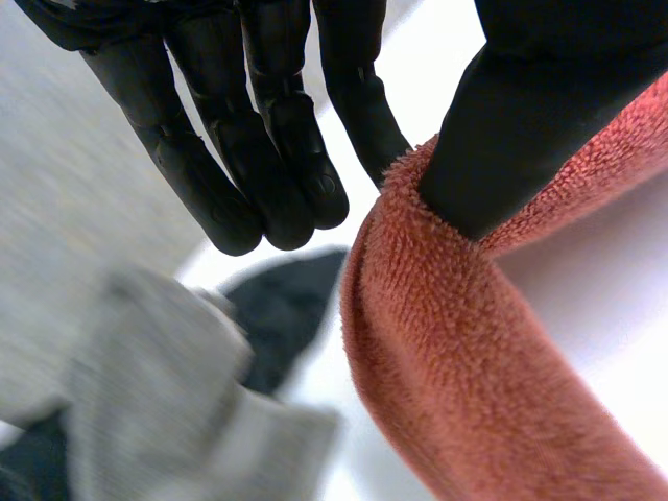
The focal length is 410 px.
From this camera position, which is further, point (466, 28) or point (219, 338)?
point (466, 28)

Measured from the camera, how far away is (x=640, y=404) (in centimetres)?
24.7

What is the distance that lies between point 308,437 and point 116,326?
0.189 m

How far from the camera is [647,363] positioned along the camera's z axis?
0.257 meters

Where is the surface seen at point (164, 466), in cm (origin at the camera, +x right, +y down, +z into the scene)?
(-12.9, 16.0, 30.6)

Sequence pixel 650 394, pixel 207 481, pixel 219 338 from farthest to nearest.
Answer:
pixel 219 338 > pixel 207 481 > pixel 650 394

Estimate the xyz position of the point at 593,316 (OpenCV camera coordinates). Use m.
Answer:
(0.178, 0.043, 0.281)

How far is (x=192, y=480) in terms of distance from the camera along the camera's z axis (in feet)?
0.991

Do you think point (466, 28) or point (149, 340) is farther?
point (466, 28)

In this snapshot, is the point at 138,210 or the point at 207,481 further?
the point at 138,210

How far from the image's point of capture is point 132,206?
23.99 inches

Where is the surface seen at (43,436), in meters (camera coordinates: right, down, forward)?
(-0.237, 0.149, 0.330)

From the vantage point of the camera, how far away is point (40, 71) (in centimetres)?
50.9

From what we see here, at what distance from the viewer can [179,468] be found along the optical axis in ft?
1.017

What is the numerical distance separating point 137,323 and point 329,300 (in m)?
0.172

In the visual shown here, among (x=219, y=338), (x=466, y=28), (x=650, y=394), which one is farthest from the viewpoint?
(x=466, y=28)

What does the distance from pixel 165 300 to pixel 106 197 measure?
0.296 meters

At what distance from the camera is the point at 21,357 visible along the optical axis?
579 mm

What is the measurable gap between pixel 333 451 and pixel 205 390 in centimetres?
11.9

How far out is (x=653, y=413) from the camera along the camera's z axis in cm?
24.2

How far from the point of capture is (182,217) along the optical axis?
654 millimetres

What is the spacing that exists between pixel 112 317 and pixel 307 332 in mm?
172

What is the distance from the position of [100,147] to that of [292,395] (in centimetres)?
45.6
